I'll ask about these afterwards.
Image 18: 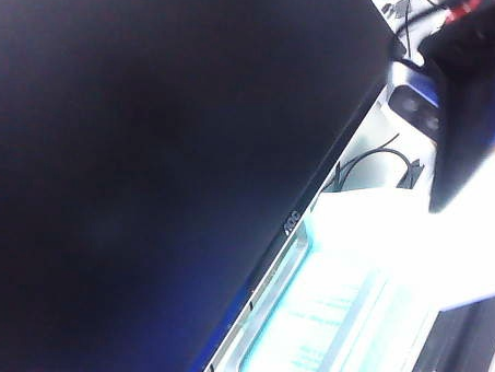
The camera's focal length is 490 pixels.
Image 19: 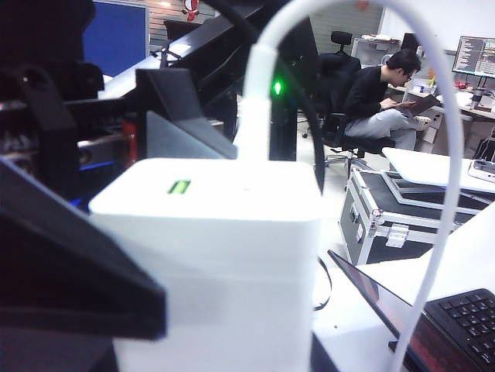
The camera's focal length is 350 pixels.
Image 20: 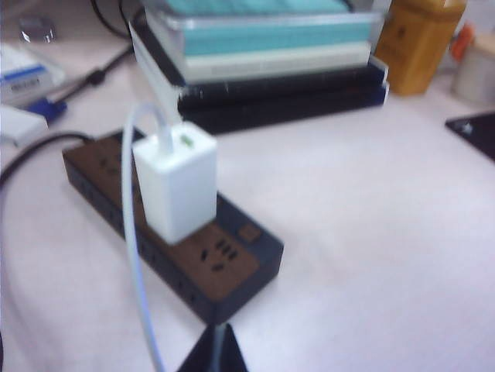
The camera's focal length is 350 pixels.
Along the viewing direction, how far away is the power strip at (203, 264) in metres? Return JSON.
{"value_m": 0.230}
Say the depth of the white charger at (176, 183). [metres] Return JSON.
{"value_m": 0.208}
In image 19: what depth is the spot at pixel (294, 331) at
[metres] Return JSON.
{"value_m": 0.073}
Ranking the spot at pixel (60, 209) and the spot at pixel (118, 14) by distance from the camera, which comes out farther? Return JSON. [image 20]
{"value": "spot at pixel (118, 14)"}
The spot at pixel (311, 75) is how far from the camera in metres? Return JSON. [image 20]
{"value_m": 0.426}
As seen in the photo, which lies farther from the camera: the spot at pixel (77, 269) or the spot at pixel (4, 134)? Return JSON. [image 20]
{"value": "spot at pixel (4, 134)"}
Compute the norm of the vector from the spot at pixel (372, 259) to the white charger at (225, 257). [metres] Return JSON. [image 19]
{"value_m": 1.652}
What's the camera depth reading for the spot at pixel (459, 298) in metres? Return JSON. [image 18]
{"value_m": 0.214}
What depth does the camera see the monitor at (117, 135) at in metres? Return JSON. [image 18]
{"value_m": 0.382}
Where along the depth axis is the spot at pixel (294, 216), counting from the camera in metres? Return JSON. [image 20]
{"value_m": 0.315}
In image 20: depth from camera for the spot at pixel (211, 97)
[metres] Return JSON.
{"value_m": 0.372}
